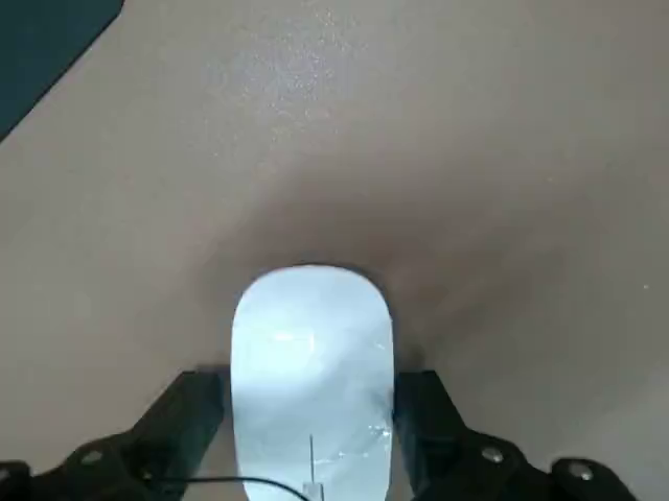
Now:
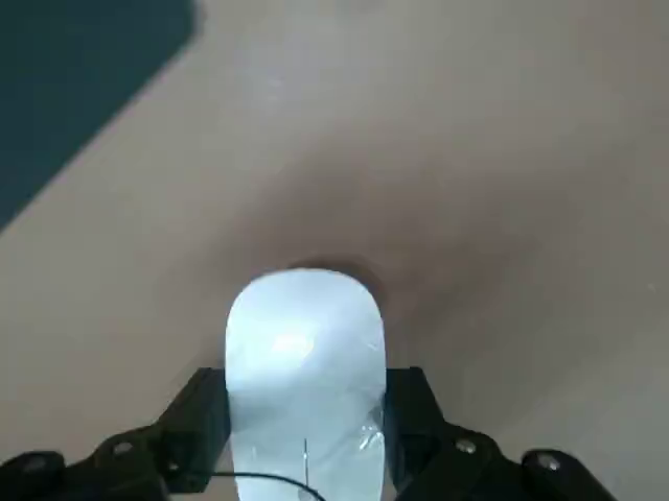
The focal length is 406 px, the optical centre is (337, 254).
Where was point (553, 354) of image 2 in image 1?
[539, 365]
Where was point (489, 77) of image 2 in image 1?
[448, 44]
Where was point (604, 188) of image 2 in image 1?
[589, 169]
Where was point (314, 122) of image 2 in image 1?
[251, 102]
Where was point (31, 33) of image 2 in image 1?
out of view
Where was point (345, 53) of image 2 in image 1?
[283, 22]
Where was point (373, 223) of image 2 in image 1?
[323, 216]
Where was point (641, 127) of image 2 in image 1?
[628, 98]
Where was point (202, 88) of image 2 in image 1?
[125, 66]
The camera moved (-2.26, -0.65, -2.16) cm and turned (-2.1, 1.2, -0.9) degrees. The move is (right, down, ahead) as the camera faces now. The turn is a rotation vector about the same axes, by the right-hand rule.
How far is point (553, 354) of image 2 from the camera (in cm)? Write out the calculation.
Match in image 1: (539, 365)
Lens distortion: small
With the camera's turn undone = (539, 365) rotated by (2.1, -1.2, 0.9) degrees = (525, 351)
Disparity in x = 525 − 553 = -28 px
Pixels from centre = 525 − 337 = 188 px
Depth = (focal length × move right − pixels from centre × move ahead) ÷ disparity = (406 × (-2.26) − 188 × (-2.16)) ÷ (-28) = (-917.56 − (-406.08)) ÷ (-28) = -511.48 ÷ (-28) = 18.3 cm
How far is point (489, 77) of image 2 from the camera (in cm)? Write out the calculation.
Match in image 1: (448, 44)
Lens distortion: small
With the camera's turn undone = (448, 44) rotated by (2.1, -1.2, 0.9) degrees = (444, 28)
Disparity in y = 28 − 77 = -49 px
Pixels from centre = 28 − 254 = -226 px
Depth = (focal length × move down − pixels from centre × move ahead) ÷ disparity = (406 × (-0.65) − (-226) × (-2.16)) ÷ (-49) = (-263.9 − 488.16) ÷ (-49) = -752.06 ÷ (-49) = 15.3 cm
